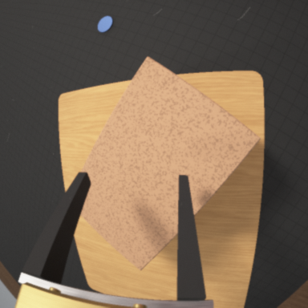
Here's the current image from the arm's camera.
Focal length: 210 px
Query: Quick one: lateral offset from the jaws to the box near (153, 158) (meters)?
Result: 0.011 m to the right, more or less.
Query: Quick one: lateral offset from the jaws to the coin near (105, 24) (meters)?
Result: 0.060 m to the left, more or less.
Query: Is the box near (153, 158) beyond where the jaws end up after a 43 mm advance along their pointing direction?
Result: no
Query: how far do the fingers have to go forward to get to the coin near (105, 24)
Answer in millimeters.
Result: Roughly 166 mm ahead of the tips.
